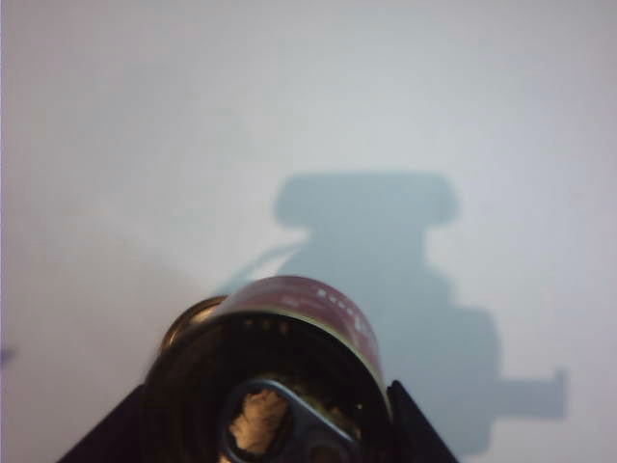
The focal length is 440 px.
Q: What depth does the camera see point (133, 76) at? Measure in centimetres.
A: 24.5 centimetres.
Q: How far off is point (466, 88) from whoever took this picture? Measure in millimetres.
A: 225 millimetres.
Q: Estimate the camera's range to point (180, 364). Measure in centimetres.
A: 9.1 centimetres.
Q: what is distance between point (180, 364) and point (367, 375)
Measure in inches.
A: 1.5 inches.
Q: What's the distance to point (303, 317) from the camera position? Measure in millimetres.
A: 90 millimetres.
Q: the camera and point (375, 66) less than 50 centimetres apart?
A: Yes.
